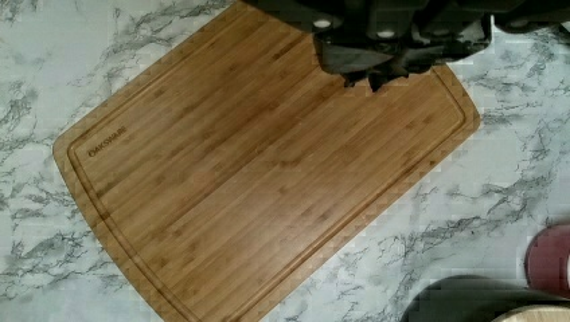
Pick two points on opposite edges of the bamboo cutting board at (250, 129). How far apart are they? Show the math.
Actual size ≈ 29.4 cm
Edge pixels: (178, 47), (346, 240)
Apparent size = √((346 - 178)² + (240 - 47)²) = 256 px
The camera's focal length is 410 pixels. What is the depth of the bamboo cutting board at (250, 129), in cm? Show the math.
Distance from the camera = focal length × actual size / apparent size = 410 × 29.4 / 256 = 47.1 cm
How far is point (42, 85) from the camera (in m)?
0.49
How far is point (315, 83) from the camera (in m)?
0.47
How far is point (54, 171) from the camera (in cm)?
47.1
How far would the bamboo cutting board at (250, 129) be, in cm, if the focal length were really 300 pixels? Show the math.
Distance from the camera = focal length × actual size / apparent size = 300 × 29.4 / 256 = 34.5 cm
